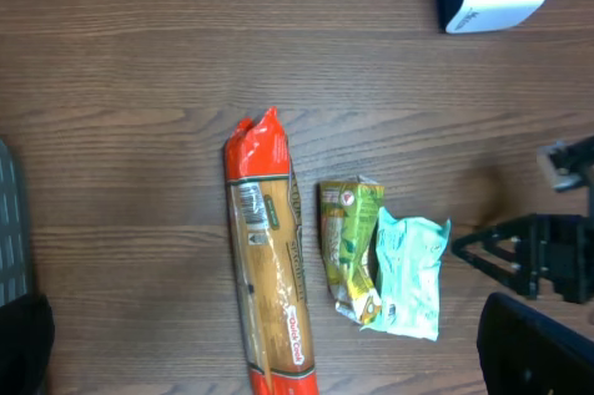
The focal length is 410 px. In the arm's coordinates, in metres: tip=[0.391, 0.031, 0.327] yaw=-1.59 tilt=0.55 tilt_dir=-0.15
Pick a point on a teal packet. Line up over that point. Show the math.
Teal packet: at (411, 238)
Spot straight below the gripper: (234, 234)
Error right in the picture ~ 0.178 m
Error up in the picture ~ -0.004 m
Picture right, in the arm's axes = (cos(yaw), sin(yaw)) = (cos(-1.59), sin(-1.59)) = (-0.019, -1.000)
Picture up, in the arm's axes = (-sin(yaw), cos(yaw)) = (1.000, -0.019)
Move = error right * picture right + error up * picture up = 0.178 * (-0.019, -1.000) + (-0.004) * (1.000, -0.019) = (-0.007, -0.178) m
Goal = tip + move = (0.391, 0.031) + (-0.007, -0.178) = (0.384, -0.147) m
Distance to move = sqrt((-0.007)**2 + (-0.178)**2) = 0.178 m
Lined up to begin with (within 0.02 m)? 0.178 >= 0.02, so no
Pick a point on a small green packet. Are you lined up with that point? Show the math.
Small green packet: at (352, 197)
Spot straight below the gripper: (234, 234)
Error right in the picture ~ 0.108 m
Error up in the picture ~ 0.037 m
Picture right, in the arm's axes = (cos(yaw), sin(yaw)) = (cos(-1.59), sin(-1.59)) = (-0.019, -1.000)
Picture up, in the arm's axes = (-sin(yaw), cos(yaw)) = (1.000, -0.019)
Move = error right * picture right + error up * picture up = 0.108 * (-0.019, -1.000) + 0.037 * (1.000, -0.019) = (0.035, -0.109) m
Goal = tip + move = (0.391, 0.031) + (0.035, -0.109) = (0.426, -0.078) m
Distance to move = sqrt(0.035**2 + (-0.109)**2) = 0.114 m
Lined up (within 0.02 m)? 0.114 >= 0.02, so no
